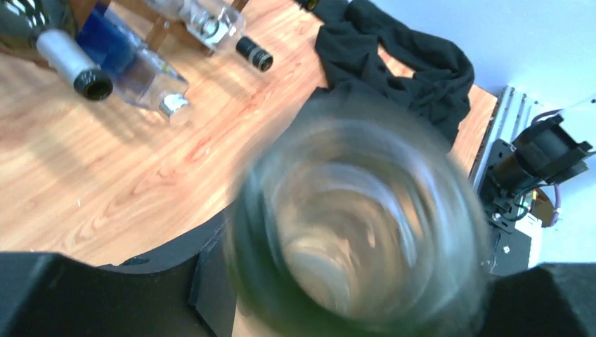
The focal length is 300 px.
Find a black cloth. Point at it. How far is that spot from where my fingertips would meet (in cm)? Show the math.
Where the fingertips would meet: pixel (301, 209), depth ≈ 14.9 cm
Black cloth: pixel (429, 95), depth ≈ 47.8 cm
Ahead = object depth - fingertip depth = 47.8 - 14.9 = 32.9 cm
Right of the fingertips ≈ 20.0 cm
Down from the fingertips ≈ -14.0 cm
Distance = √(ahead² + right² + down²) = √(32.9² + 20.0² + (-14.0)²) = 41.0 cm
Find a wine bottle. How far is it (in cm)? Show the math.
Location: (152, 87)
Edges: (116, 91), (152, 52)
Size in pixels = √((152 - 116)² + (91 - 52)²) = 53 px
True size ≈ 6.5 cm
Distance from the camera = focal length · true size / size in pixels = 300 · 6.5 / 53 = 36.8 cm
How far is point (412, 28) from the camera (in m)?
0.744
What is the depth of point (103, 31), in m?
0.375
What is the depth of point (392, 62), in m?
0.648
